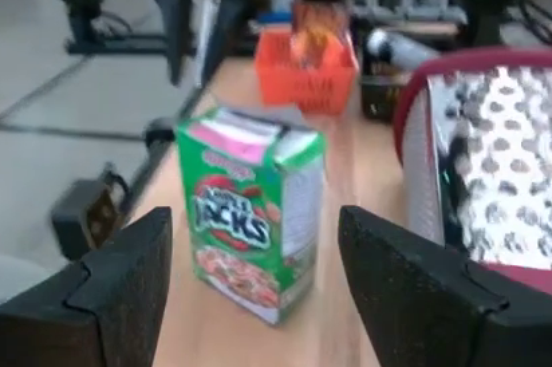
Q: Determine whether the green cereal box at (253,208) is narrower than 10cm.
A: yes
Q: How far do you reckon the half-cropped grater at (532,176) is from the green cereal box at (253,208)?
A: 14.9cm
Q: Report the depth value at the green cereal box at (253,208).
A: 23.3cm
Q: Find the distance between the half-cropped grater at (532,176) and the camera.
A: 22.7cm
